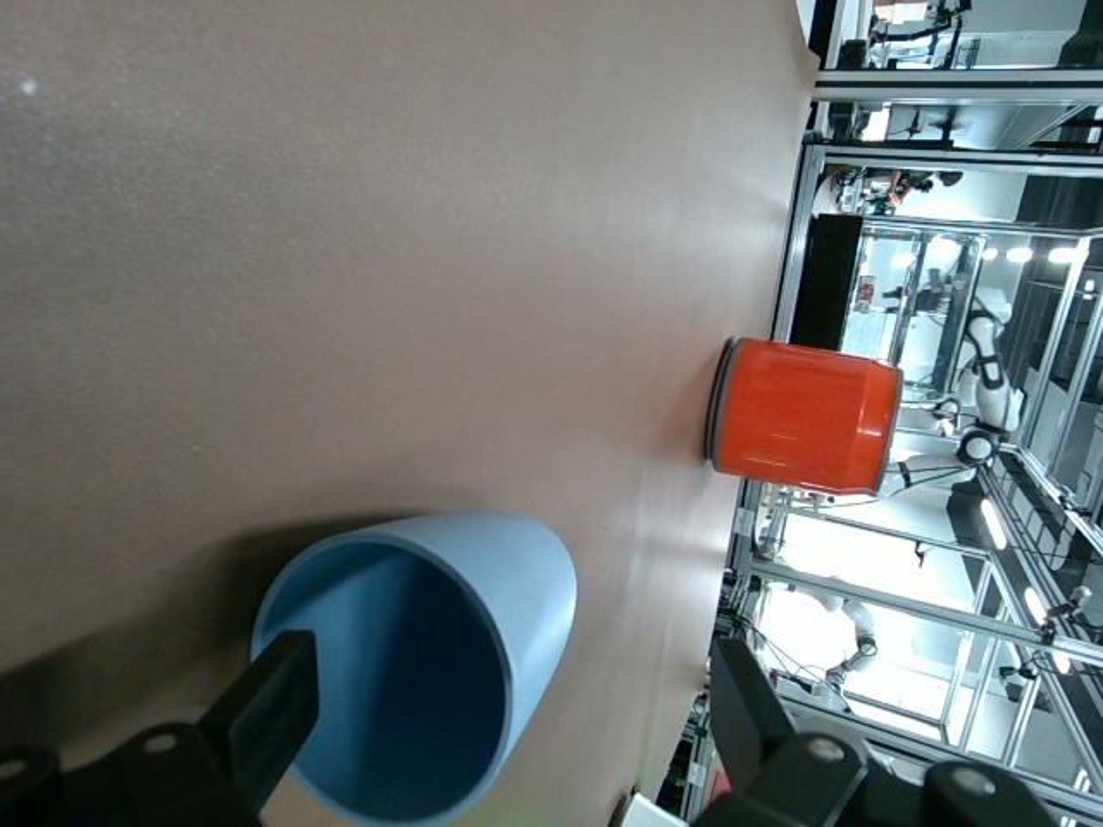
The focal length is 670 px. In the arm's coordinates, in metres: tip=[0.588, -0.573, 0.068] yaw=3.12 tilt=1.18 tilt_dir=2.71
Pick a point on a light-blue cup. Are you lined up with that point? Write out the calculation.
Light-blue cup: pixel (438, 615)
Where the gripper would land if it went straight down: (514, 673)
Offset right in the picture ≈ 0.041 m (measured in the arm's xy plane; from this camera angle, the point appears left of the landing spot)
Offset up in the picture ≈ -0.035 m (measured in the arm's xy plane; from this camera angle, the point appears above the landing spot)
Picture right, in the arm's axes = (cos(yaw), sin(yaw)) = (cos(3.12), sin(3.12)) = (-1.000, 0.022)
Picture up, in the arm's axes = (-sin(yaw), cos(yaw)) = (-0.022, -1.000)
Move = offset right · picture right + offset up · picture up = 0.041 · (-1.000, 0.022) + (-0.035) · (-0.022, -1.000) = (-0.040, 0.036) m
Goal = tip + move = (0.588, -0.573) + (-0.040, 0.036) = (0.548, -0.537) m
Length of the move = √((-0.040)² + 0.036²) = 0.054 m
Lined up (within 0.02 m)? 0.054 ≥ 0.02, so no
